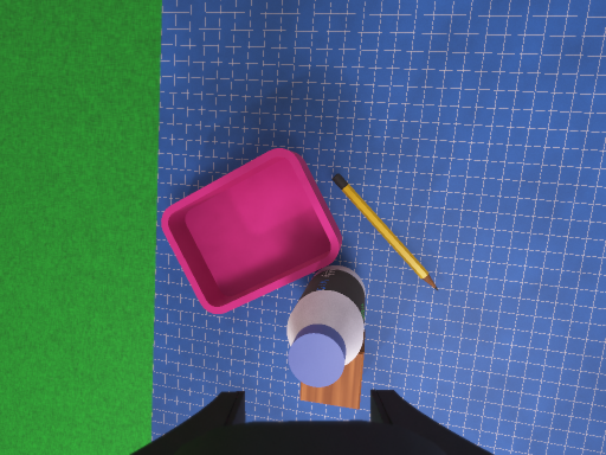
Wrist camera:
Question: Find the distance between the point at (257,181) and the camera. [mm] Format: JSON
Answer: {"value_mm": 313}

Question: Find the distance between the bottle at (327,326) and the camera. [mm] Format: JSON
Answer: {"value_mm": 209}

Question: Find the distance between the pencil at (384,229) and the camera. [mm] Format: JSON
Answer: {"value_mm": 295}

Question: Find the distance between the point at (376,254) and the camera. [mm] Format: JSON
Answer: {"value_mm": 306}

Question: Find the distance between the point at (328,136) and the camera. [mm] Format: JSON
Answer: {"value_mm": 301}

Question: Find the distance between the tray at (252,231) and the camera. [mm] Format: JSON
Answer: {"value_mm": 319}

